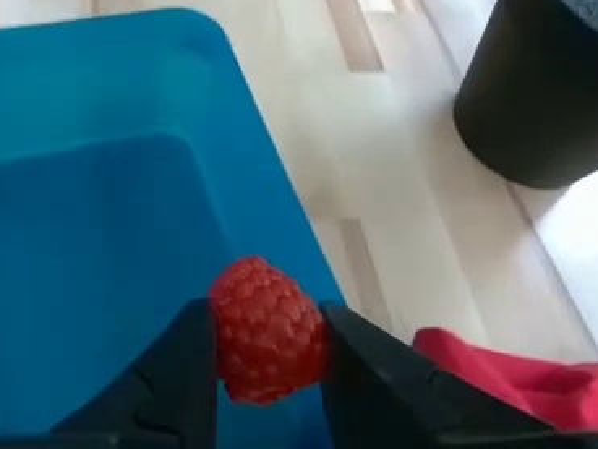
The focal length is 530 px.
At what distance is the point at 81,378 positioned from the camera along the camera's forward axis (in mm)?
195

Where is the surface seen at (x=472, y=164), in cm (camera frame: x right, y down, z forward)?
(9.4, -3.3, 30.5)

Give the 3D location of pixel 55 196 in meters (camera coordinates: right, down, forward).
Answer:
(-0.110, -0.013, 0.227)

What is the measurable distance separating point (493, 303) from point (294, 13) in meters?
0.207

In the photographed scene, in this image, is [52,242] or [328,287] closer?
[328,287]

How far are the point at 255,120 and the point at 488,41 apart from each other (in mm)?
138

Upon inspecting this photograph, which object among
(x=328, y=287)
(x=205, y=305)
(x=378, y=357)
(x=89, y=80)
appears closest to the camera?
(x=378, y=357)

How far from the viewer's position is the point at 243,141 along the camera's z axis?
0.222 metres

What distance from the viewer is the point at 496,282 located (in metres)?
0.270

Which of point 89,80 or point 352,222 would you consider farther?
point 352,222

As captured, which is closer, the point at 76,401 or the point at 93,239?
the point at 76,401

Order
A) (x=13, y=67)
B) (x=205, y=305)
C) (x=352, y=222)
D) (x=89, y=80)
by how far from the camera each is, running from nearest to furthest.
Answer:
(x=205, y=305), (x=13, y=67), (x=89, y=80), (x=352, y=222)

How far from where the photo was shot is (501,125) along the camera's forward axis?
28.1cm

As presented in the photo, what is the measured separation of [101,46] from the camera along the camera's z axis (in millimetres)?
207

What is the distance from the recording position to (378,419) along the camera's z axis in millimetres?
75

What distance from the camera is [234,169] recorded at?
0.237 metres

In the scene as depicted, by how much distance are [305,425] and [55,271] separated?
11.9 cm

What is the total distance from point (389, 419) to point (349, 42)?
0.295 m

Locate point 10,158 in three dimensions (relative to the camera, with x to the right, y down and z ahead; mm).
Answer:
(-132, -31, 227)

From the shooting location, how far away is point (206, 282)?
0.743 ft

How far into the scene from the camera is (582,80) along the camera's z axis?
0.758 feet

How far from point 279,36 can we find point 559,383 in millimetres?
232

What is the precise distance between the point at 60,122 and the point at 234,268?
0.527ft
